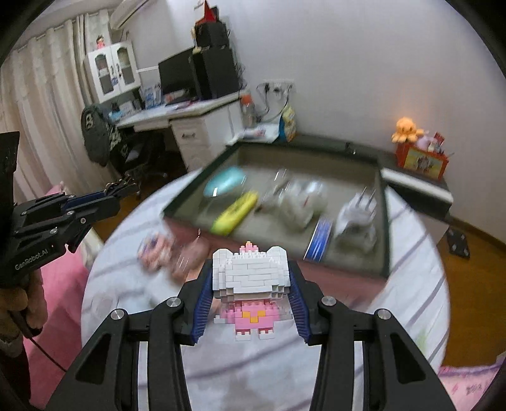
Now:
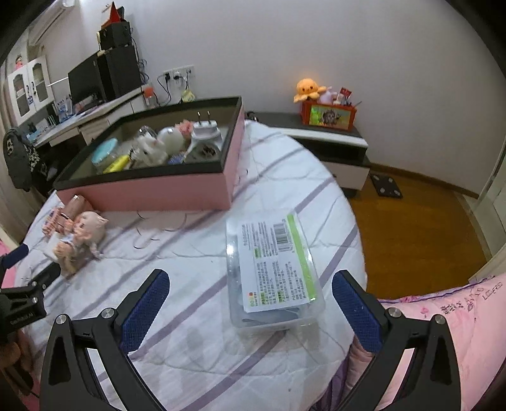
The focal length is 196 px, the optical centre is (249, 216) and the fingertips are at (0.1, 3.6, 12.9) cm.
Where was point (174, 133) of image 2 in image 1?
[322, 196]
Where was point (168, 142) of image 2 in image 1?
[315, 204]
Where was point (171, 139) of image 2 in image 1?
[318, 201]
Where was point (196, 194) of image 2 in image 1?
[353, 287]
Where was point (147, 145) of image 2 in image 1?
[295, 204]
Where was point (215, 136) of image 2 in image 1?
[371, 221]
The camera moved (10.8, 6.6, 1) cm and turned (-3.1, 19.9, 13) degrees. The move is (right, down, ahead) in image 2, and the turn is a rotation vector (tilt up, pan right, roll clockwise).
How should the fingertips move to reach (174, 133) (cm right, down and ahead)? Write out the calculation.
Same point in image 1: (322, 196)
Lens distortion: too large to triangulate
Depth ≈ 24.9 cm
Right of the camera ≈ -10.8 cm
Down from the camera ≈ -12.0 cm
Offset = (right, down, depth) - fingertips = (-10.8, -12.0, 24.9) - (0.1, 3.6, 12.9) = (-10.9, -15.6, 12.0) cm
Would the fingertips close on that exact spot? no
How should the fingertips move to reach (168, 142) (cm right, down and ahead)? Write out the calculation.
Same point in image 1: (315, 204)
Lens distortion: too large to triangulate
Depth ≈ 24.5 cm
Right of the camera ≈ -11.4 cm
Down from the camera ≈ -10.4 cm
Offset = (right, down, depth) - fingertips = (-11.4, -10.4, 24.5) - (0.1, 3.6, 12.9) = (-11.5, -14.0, 11.6) cm
Would the fingertips close on that exact spot? no
